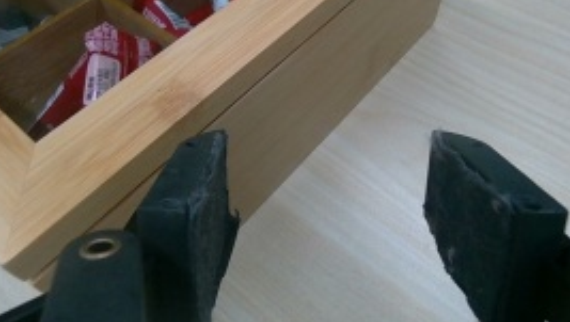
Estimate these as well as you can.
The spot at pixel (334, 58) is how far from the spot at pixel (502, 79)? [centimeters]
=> around 11.5 cm
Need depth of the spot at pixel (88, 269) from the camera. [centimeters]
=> around 6.3 cm
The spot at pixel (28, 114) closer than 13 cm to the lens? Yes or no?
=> no
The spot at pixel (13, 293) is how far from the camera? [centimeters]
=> around 18.9 cm
